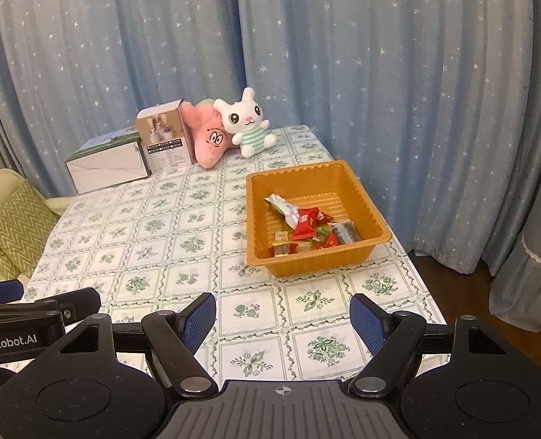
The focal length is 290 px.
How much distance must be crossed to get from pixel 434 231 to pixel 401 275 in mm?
1022

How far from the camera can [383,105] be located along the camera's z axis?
3.085ft

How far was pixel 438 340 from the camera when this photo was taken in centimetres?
7.8

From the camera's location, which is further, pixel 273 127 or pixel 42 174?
pixel 42 174

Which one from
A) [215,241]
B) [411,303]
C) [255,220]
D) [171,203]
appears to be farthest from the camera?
[171,203]

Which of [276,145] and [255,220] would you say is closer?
[255,220]

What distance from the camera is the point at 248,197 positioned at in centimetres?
55.6

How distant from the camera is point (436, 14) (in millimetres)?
698

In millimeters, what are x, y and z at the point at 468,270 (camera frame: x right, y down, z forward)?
(969, 243, 1220)

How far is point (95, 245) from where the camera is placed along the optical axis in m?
0.612

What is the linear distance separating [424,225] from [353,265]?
1007 mm

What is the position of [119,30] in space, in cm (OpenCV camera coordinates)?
(-59.0, -73.6, 87.7)

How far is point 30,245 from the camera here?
108.8 cm

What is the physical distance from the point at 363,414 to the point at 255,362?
345mm

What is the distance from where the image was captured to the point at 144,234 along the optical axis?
616 millimetres

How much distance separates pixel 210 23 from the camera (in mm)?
783

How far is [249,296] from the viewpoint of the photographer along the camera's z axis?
1.463 ft

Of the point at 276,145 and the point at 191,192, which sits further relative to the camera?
the point at 276,145

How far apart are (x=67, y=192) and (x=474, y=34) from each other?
201.0 cm

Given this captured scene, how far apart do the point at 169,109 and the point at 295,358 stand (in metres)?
0.714

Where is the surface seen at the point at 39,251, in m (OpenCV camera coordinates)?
(-1.126, 0.143, 1.125)

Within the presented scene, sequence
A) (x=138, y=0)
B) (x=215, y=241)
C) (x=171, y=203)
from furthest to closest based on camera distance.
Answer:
(x=138, y=0) → (x=171, y=203) → (x=215, y=241)

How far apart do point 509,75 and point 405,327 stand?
114.9cm
